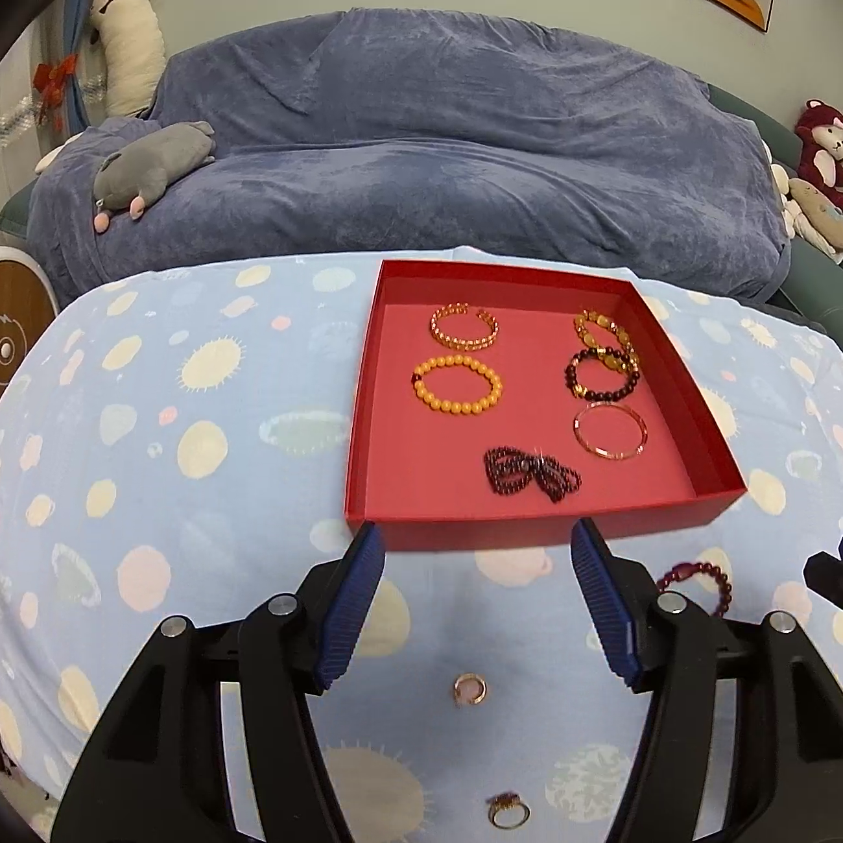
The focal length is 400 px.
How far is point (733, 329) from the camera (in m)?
0.43
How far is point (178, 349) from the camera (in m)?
0.30
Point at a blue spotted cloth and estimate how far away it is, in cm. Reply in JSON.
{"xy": [155, 466], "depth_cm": 22.2}
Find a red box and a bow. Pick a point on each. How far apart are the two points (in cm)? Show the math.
Red box: at (418, 481), depth ≈ 24.8 cm
Bow: at (512, 469), depth ≈ 25.7 cm
Offset in the image plane ≈ 6.0 cm
Depth offset = 25.7 - 24.8 = 0.9 cm
Total distance = sqrt(offset in the image plane^2 + depth offset^2) = sqrt(6.0^2 + 0.9^2) = 6.1 cm
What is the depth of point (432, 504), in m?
0.24
